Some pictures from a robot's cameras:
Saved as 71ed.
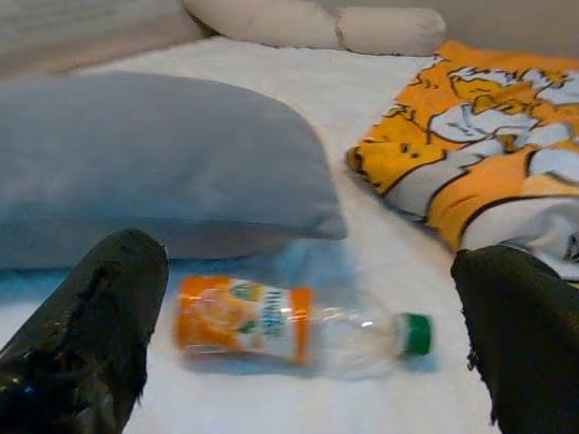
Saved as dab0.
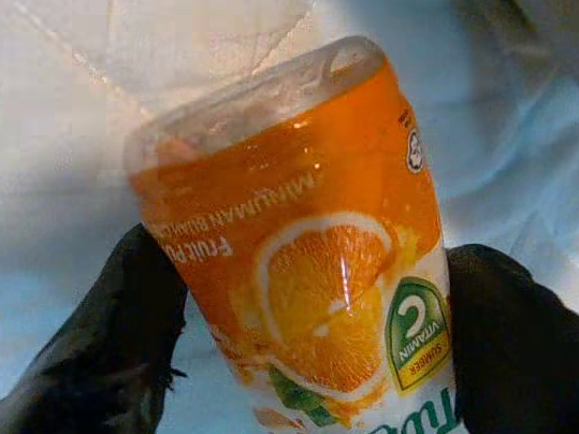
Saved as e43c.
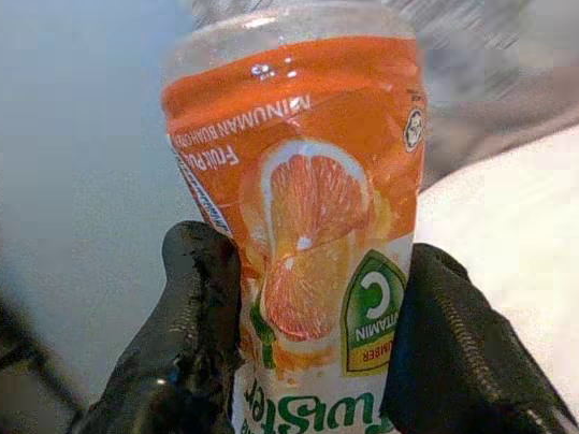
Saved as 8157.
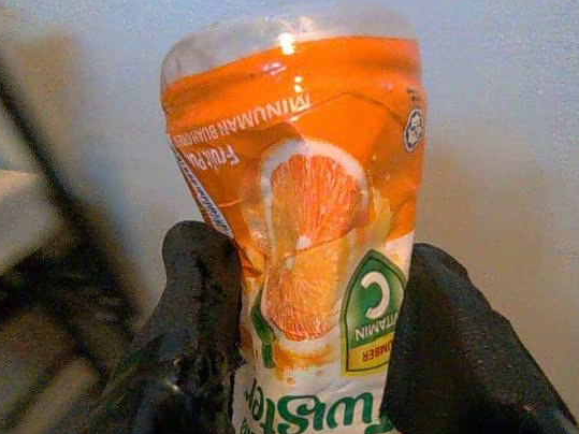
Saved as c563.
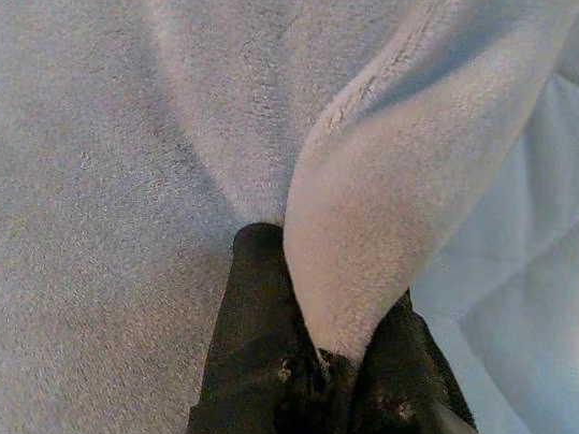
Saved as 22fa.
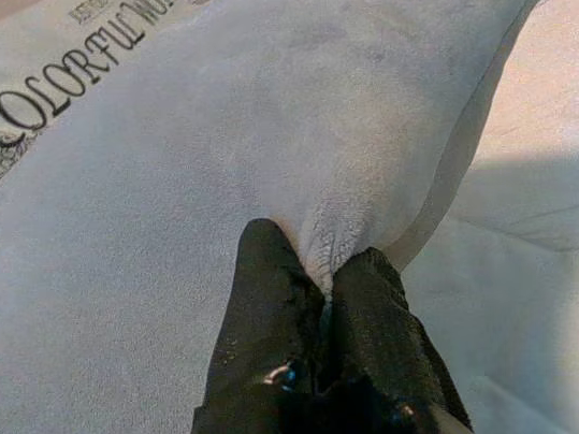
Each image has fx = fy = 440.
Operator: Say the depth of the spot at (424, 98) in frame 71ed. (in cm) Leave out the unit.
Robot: 76.5
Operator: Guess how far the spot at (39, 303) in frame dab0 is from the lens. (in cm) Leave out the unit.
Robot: 9.2
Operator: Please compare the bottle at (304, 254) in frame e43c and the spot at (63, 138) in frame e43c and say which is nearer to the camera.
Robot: bottle at (304, 254) in frame e43c
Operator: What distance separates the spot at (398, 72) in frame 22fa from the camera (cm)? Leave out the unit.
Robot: 12.8
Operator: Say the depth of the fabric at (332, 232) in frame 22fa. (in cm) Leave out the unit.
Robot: 8.4
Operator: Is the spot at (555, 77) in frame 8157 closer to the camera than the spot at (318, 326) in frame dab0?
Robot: no
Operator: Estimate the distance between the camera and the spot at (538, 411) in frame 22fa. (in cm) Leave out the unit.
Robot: 22.9
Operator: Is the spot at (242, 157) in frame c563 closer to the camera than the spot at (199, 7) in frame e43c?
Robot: yes
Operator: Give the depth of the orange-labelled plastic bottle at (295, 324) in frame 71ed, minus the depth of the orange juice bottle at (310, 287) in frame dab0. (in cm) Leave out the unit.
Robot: 21.4
